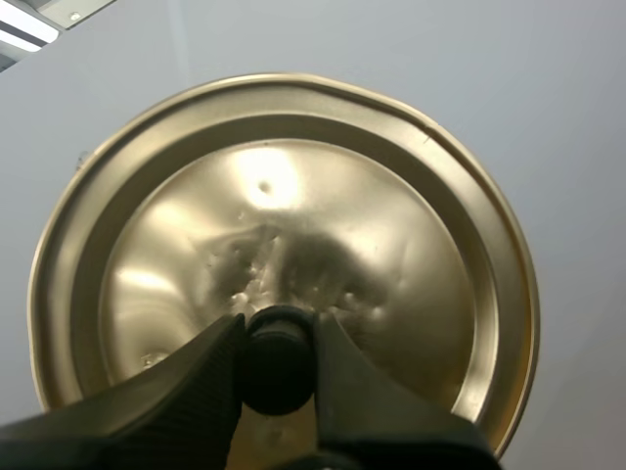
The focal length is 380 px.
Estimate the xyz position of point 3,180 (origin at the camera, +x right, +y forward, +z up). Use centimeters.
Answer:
(-24.7, 29.8, 3.9)

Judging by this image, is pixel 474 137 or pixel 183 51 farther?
pixel 474 137

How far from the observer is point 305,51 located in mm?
311

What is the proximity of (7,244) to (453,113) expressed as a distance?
39.2cm

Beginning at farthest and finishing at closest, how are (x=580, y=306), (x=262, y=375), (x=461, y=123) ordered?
(x=580, y=306), (x=461, y=123), (x=262, y=375)

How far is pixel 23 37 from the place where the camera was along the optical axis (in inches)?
30.49

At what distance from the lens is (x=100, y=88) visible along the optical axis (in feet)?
0.959

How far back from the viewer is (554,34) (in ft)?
1.112

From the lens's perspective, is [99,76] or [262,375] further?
[99,76]

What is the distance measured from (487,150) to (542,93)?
0.236ft

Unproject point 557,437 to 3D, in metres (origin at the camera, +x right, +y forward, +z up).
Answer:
(0.291, 0.459, -0.252)

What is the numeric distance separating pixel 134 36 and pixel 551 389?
54.9 cm

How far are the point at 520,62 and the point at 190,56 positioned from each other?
0.935 feet

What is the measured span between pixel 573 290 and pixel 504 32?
27.4 centimetres

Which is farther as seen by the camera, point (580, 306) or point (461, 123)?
point (580, 306)

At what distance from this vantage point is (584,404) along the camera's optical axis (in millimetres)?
452

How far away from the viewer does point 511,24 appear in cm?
33.0

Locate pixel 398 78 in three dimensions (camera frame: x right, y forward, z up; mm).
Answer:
(69, 326, 129)

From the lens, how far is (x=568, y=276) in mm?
402

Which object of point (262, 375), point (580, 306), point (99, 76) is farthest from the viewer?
point (580, 306)

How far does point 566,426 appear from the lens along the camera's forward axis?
0.457 metres

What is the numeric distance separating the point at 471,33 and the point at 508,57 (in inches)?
1.58

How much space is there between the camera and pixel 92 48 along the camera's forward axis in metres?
0.286
